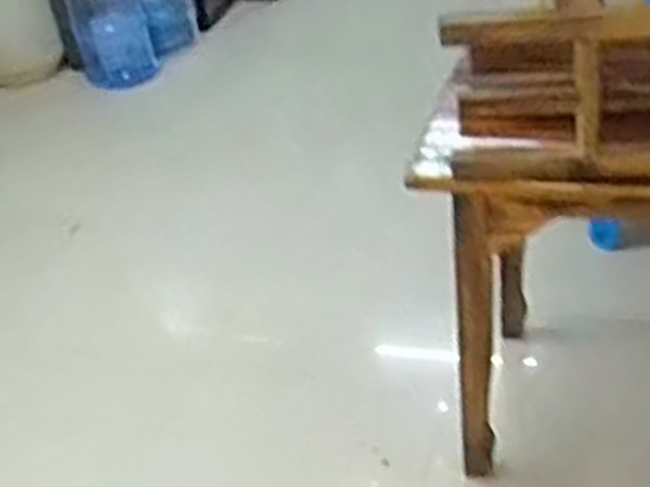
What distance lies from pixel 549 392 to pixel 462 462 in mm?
607

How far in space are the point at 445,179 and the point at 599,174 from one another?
23.8 centimetres

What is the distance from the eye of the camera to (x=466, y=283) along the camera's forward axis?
67.44 inches

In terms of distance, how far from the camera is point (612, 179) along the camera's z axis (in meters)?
1.491

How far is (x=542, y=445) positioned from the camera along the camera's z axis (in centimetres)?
191.7

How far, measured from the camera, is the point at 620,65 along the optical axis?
1.680 meters

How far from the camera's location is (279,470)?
6.841 ft

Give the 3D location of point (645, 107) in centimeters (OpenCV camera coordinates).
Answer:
(54.4, -23.1, 162.1)

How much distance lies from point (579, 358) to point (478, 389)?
2.089 ft

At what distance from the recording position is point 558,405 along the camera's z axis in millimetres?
2426

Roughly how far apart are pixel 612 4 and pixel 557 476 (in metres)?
0.928

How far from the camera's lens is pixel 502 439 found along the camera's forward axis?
6.240 feet

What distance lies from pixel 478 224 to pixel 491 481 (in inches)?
23.30

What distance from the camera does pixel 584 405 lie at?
7.827 feet

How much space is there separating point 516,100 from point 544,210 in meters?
0.312

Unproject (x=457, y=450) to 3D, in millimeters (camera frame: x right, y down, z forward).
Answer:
(269, 421, 1922)

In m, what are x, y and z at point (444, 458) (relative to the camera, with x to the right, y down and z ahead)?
(0.245, 0.442, 1.942)

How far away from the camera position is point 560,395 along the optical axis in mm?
2427
